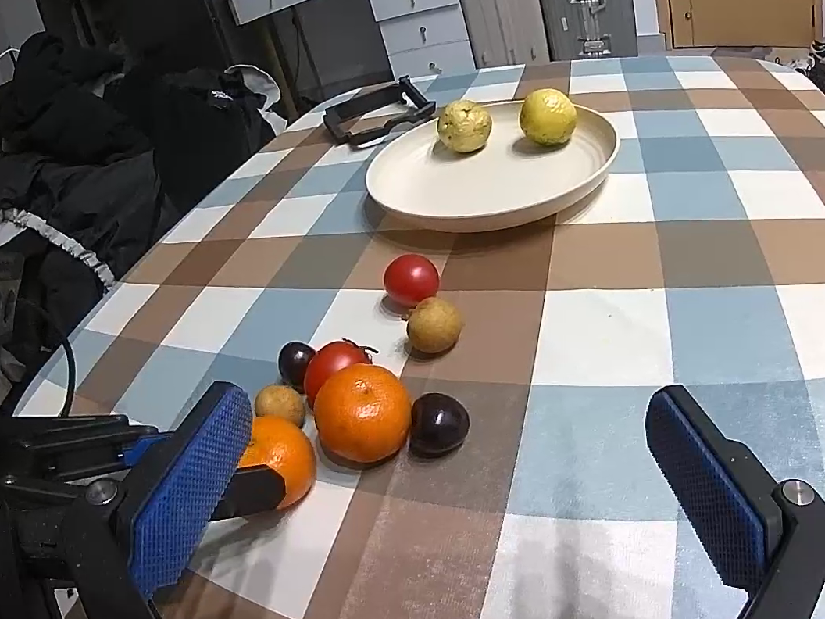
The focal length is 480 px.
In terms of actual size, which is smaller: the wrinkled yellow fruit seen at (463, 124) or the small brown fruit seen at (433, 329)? small brown fruit
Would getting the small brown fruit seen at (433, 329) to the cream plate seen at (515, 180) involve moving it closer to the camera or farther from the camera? farther
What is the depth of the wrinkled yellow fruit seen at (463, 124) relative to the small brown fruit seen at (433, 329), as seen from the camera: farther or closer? farther
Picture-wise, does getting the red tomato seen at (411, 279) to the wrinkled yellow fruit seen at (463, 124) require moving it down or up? up
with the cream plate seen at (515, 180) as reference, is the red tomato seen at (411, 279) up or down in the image down
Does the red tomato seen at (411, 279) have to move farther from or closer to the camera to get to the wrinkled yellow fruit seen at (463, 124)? farther
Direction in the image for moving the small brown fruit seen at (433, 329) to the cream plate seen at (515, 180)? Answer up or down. up
